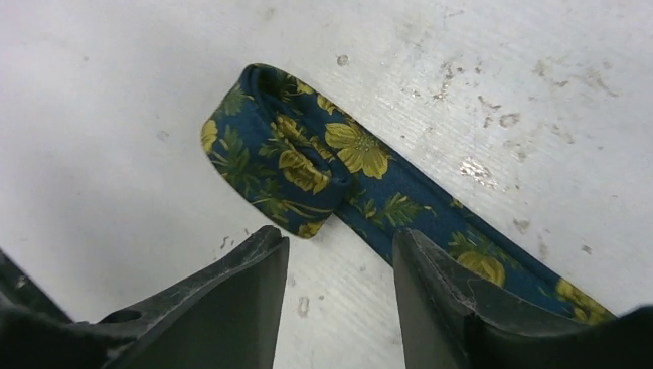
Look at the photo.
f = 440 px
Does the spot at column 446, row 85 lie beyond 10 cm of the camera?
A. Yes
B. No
A
